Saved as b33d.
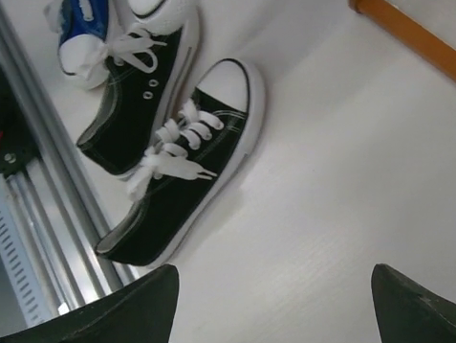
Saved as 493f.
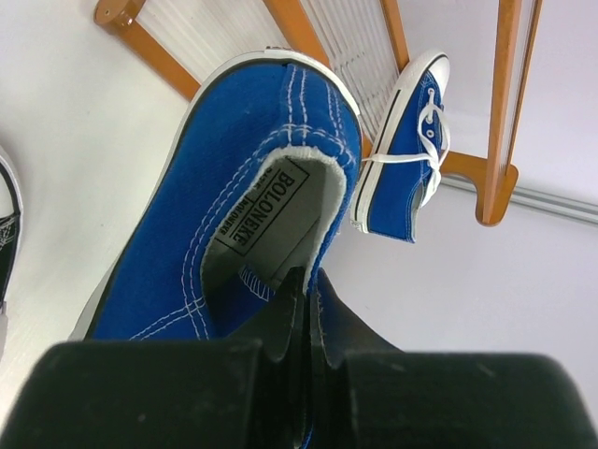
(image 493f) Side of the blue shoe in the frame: right.
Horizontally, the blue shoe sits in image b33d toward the left.
